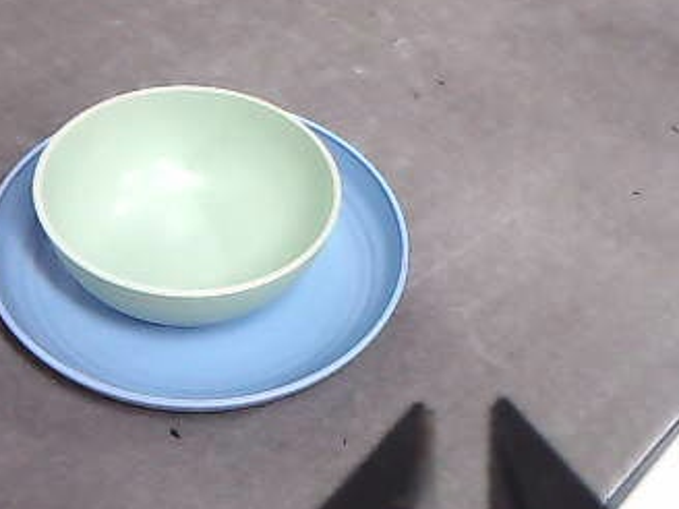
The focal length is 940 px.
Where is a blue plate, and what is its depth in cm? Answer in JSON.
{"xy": [251, 358], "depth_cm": 44.4}
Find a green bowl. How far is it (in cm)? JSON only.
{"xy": [187, 201], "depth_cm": 50.6}
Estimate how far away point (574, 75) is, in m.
0.668
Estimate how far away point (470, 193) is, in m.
0.560
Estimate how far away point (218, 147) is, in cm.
50.2
